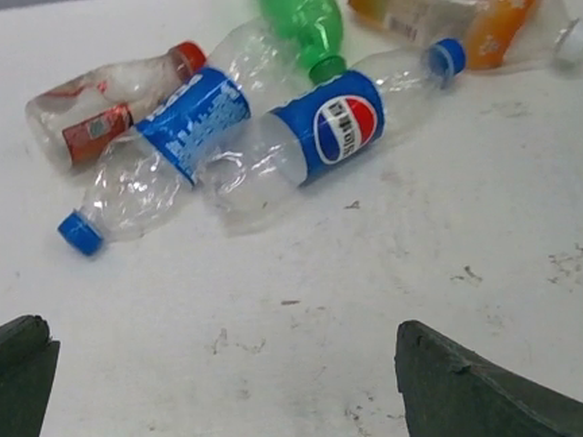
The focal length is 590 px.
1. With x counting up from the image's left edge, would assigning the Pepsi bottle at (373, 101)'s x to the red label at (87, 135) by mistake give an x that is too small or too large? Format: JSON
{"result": "too large"}
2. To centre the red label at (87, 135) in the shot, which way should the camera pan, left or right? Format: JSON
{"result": "left"}
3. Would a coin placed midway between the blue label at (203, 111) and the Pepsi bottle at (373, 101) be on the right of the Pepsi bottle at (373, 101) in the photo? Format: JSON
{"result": "no"}
